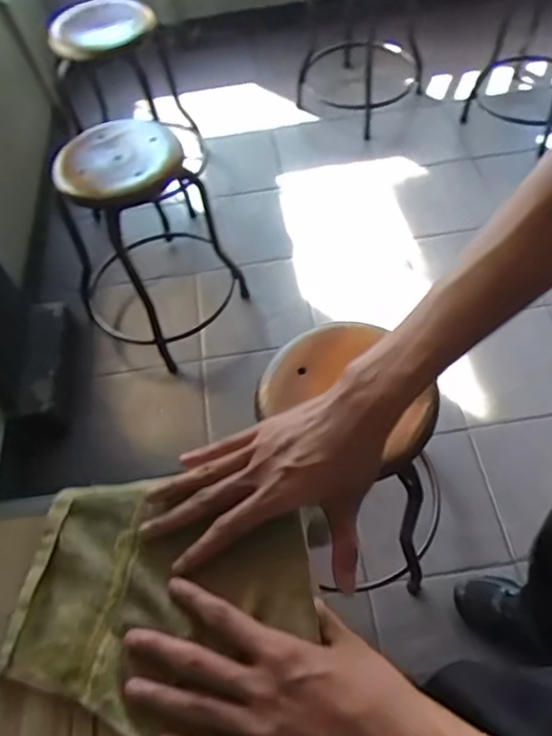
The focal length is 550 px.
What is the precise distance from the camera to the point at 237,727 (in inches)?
12.64

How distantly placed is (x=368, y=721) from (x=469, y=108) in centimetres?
190.4

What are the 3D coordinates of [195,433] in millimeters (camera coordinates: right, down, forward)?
(-189, 155, 1294)

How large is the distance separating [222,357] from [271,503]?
38.20 inches

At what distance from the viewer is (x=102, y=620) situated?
1.194ft

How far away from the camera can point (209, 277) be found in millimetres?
1463

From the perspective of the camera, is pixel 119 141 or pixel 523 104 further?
pixel 523 104

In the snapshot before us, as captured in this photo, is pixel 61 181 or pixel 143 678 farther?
pixel 61 181

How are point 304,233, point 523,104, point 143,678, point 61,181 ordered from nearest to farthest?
point 143,678 < point 61,181 < point 304,233 < point 523,104

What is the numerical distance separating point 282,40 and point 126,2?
3.072ft

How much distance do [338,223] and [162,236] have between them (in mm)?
493

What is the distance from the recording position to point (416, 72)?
1.870 m

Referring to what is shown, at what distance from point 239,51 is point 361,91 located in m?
0.506

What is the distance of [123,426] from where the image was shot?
4.105 ft

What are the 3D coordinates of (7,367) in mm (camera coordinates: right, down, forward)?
(-570, -1, 1165)

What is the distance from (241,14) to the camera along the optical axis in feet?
5.947

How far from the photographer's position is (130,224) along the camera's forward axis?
52.93 inches

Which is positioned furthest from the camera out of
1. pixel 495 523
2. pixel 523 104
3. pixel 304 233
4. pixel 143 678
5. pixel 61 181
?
pixel 523 104

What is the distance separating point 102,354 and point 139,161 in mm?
488

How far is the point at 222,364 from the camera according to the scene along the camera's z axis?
4.370 feet

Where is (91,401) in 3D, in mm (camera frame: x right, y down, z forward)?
(-416, 75, 1240)

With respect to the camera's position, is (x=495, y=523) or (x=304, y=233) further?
(x=304, y=233)

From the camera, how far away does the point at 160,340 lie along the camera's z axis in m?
1.261
